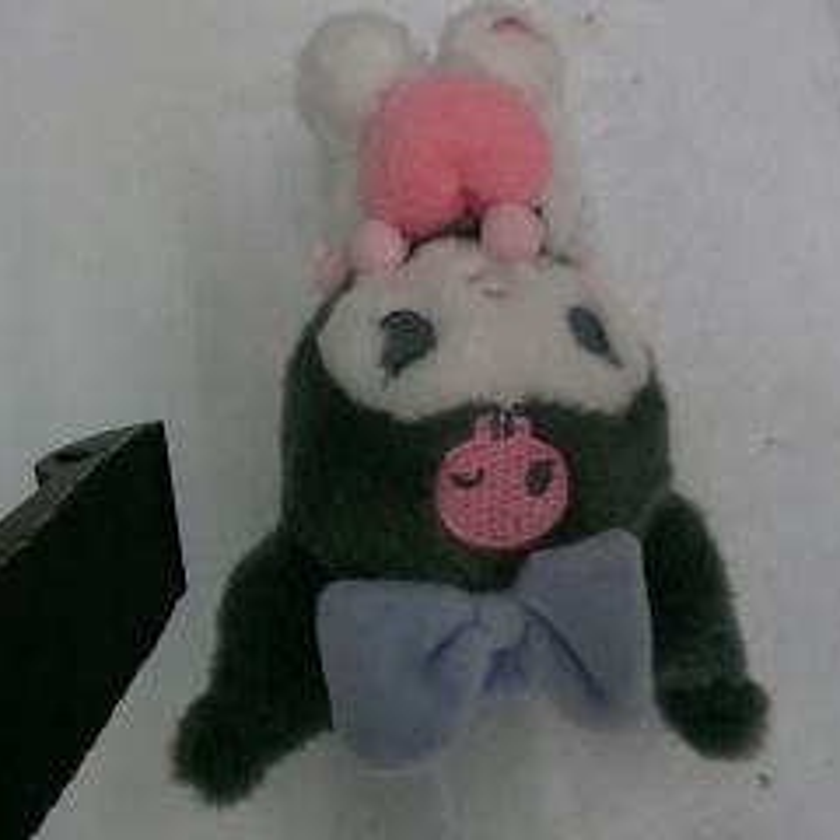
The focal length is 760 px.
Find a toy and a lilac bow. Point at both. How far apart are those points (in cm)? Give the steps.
Toy: pixel (484, 565), depth: about 10.4 cm
Lilac bow: pixel (432, 645), depth: about 10.2 cm
Difference in the image plane: about 1.3 cm
Depth difference = 10.4 - 10.2 = 0.2 cm
Straight-line distance = sqrt(difference in the image plane^2 + depth difference^2) = sqrt(1.3^2 + 0.2^2) = 1.3 cm
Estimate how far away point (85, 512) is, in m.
0.074
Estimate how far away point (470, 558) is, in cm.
10.4
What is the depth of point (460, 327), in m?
0.105
